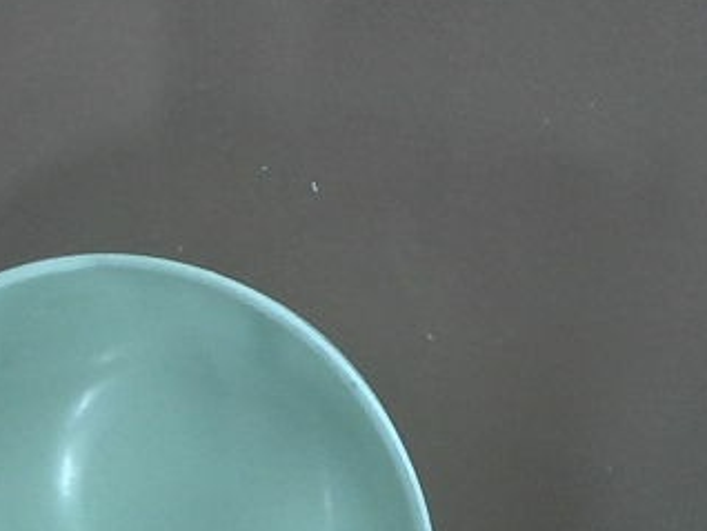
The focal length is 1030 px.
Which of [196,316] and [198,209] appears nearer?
[196,316]

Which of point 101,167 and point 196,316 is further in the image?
point 101,167

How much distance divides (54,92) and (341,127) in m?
0.077

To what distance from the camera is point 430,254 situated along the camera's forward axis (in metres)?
0.260

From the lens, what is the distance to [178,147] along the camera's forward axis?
0.873ft

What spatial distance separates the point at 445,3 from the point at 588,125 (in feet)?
0.154

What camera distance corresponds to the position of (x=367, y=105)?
25.8 cm

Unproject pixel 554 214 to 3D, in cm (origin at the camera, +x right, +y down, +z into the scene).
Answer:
(5.0, -1.3, 25.5)

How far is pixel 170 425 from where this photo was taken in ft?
0.862

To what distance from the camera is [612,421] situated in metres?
0.258

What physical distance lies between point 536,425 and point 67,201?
0.134 meters

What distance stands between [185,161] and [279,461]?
3.14 inches

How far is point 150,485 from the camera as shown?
265 millimetres

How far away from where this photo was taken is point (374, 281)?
263 millimetres

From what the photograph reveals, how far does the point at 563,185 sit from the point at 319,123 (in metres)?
0.064

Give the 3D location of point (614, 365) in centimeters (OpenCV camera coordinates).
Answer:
(6.5, 2.5, 25.7)

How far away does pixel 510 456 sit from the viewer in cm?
26.3

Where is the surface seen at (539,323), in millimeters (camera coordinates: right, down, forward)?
(46, 14, 258)

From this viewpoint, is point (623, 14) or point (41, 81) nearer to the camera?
point (623, 14)

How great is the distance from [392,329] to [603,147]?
7.0cm

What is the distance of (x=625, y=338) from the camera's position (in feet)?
0.839
